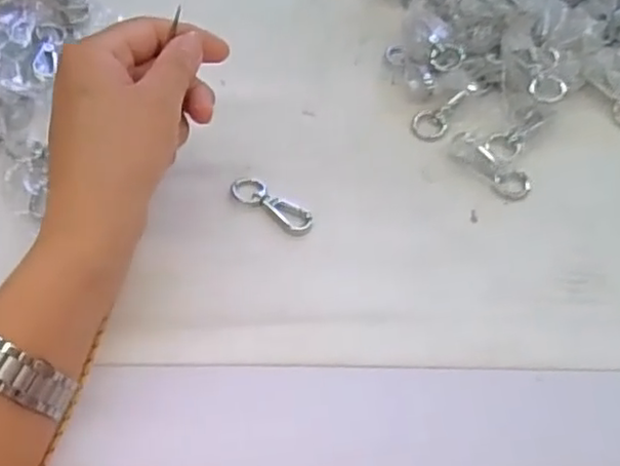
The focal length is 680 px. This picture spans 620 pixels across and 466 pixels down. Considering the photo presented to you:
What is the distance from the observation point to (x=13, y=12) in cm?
49.1

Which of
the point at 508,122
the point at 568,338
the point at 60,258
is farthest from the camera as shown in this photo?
the point at 508,122

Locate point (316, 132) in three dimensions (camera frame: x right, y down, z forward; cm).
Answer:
(0.4, -6.8, 47.2)

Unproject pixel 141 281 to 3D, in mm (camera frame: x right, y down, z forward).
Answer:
(-100, 29, 395)

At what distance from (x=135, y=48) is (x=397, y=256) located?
0.197 m

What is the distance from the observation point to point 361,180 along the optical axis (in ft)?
1.469

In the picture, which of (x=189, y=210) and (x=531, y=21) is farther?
(x=531, y=21)

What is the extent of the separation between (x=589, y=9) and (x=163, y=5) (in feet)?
1.032

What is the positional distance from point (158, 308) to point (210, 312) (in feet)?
0.103

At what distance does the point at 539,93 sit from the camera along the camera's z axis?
47.6cm

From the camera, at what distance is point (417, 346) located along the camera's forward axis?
0.398 m

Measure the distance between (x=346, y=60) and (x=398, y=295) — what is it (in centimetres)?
19.4

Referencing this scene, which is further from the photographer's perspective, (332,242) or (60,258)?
(332,242)

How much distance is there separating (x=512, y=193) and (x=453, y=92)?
0.080 m

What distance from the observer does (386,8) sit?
0.538 meters

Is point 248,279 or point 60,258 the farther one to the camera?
point 248,279

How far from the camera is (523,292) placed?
0.416 metres

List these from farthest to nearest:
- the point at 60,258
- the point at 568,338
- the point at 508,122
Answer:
the point at 508,122, the point at 568,338, the point at 60,258

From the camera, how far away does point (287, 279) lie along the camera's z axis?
16.42 inches

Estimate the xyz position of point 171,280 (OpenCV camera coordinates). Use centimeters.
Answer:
(-8.3, 2.9, 40.2)

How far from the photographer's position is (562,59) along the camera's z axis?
48.8 centimetres

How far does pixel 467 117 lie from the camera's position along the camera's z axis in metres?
0.478

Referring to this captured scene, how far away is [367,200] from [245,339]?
11.9cm
